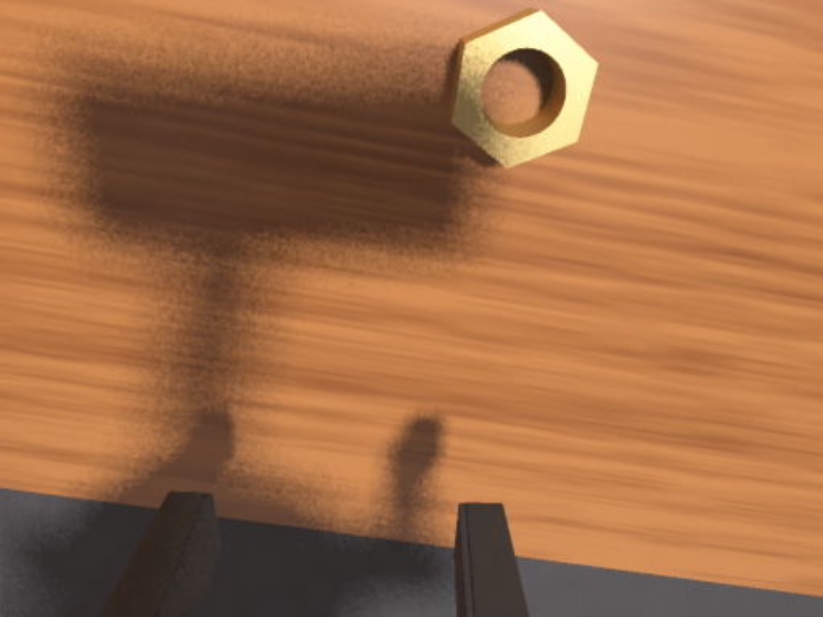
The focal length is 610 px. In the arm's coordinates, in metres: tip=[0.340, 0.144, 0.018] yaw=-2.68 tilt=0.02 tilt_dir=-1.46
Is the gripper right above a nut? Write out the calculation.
Nut: at (558, 106)
Spot straight below the gripper: (357, 384)
Error right in the image: about 0.031 m
Error up in the image: about 0.058 m
Image right, in the arm's axes = (cos(yaw), sin(yaw)) = (cos(-2.68), sin(-2.68)) = (-0.895, -0.445)
Image up, in the arm's axes = (-sin(yaw), cos(yaw)) = (0.445, -0.895)
Move = error right * image right + error up * image up = 0.031 * (-0.895, -0.445) + 0.058 * (0.445, -0.895) = (-0.002, -0.066) m
New position = tip + move = (0.340, 0.144) + (-0.002, -0.066) = (0.338, 0.078) m
Distance to move = sqrt((-0.002)^2 + (-0.066)^2) = 0.066 m
Lined up (within 0.02 m)? 0.066 >= 0.02, so no
